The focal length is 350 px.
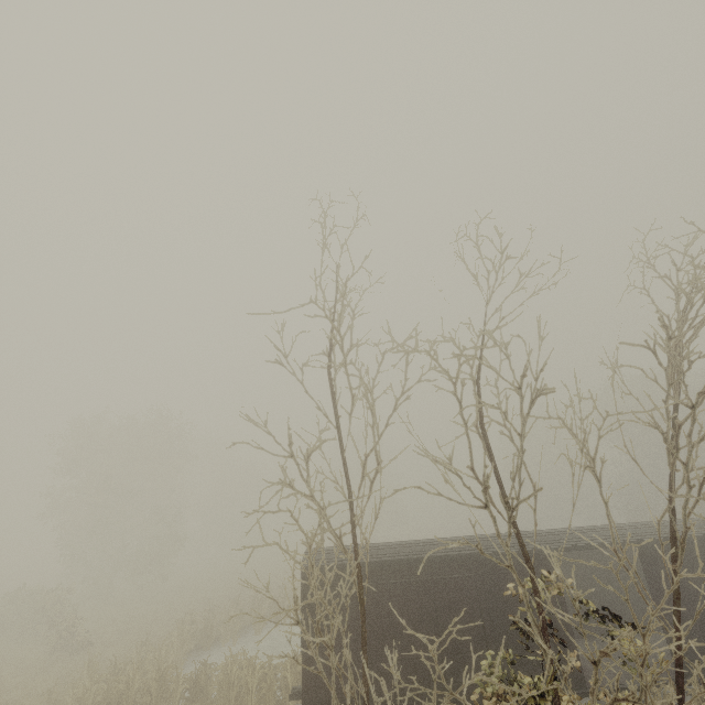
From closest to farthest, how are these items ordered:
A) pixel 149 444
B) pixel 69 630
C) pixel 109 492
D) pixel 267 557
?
1. pixel 69 630
2. pixel 109 492
3. pixel 149 444
4. pixel 267 557

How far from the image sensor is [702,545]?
11.4m

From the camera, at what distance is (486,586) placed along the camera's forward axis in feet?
35.1

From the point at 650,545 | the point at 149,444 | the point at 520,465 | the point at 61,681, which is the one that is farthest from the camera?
the point at 149,444

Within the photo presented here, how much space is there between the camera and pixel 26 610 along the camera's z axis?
2531 cm

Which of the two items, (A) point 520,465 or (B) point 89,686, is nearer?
(A) point 520,465

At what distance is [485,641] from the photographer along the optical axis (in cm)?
1020

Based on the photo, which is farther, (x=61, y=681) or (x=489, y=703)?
(x=61, y=681)

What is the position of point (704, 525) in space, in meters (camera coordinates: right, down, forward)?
(12.22, 6.02, 12.23)

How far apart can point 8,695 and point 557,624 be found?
22.8m

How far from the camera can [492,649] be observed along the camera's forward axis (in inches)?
399

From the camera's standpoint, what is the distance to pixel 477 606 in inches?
414

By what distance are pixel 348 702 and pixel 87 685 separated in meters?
13.7

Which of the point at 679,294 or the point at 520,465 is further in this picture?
the point at 679,294

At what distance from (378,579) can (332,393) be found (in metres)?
7.75
